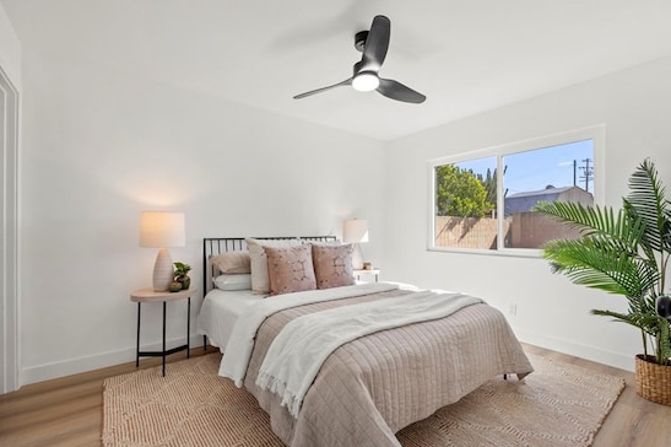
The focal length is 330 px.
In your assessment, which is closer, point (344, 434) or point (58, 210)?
point (344, 434)

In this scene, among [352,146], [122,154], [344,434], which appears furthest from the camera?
[352,146]

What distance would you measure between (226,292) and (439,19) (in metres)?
2.71

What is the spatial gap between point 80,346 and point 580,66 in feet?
15.7

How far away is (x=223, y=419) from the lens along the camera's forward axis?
2056 mm

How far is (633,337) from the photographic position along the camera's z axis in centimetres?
276

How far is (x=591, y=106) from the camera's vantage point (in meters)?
3.05

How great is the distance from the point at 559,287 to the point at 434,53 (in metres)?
2.47

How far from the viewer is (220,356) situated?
3083mm

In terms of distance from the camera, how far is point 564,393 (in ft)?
7.75

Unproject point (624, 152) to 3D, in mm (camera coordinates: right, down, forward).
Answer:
(2471, -598, 2851)

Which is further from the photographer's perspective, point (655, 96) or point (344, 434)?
point (655, 96)

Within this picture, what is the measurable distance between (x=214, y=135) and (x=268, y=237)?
1.23 metres

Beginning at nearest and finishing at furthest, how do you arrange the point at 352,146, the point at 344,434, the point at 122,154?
the point at 344,434 < the point at 122,154 < the point at 352,146

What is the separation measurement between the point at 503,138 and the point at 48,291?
451cm

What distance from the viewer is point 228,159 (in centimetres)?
358

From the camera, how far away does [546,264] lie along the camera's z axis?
3.32 metres

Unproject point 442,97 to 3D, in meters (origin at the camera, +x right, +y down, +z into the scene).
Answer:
(1.09, -1.28, 3.44)

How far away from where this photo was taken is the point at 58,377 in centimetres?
261

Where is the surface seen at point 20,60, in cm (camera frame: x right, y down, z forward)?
(-236, -121, 255)

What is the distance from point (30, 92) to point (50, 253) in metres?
1.25

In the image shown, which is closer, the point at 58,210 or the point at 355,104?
the point at 58,210

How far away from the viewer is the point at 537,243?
11.4 feet
